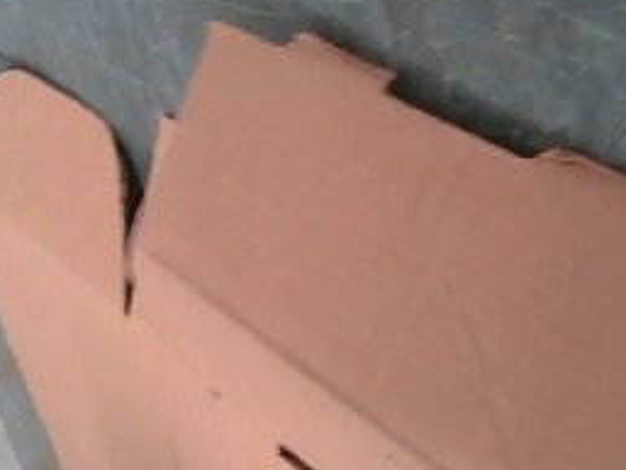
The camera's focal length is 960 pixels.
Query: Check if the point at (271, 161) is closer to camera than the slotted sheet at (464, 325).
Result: No
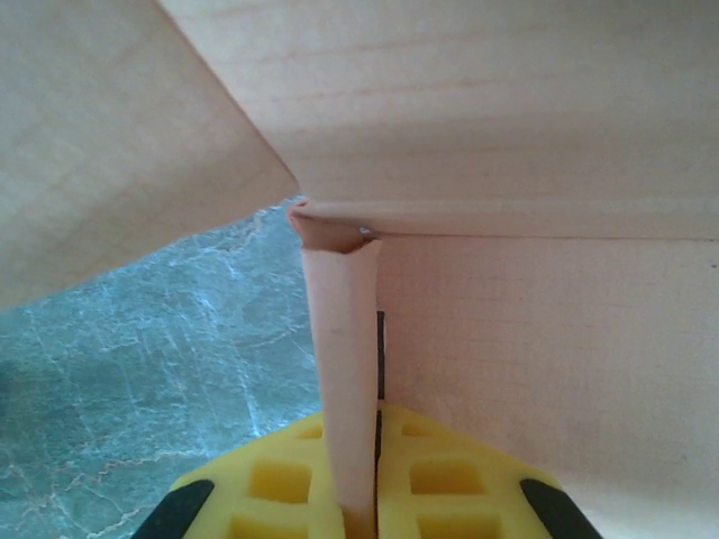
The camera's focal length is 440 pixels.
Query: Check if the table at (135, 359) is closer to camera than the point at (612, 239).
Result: No
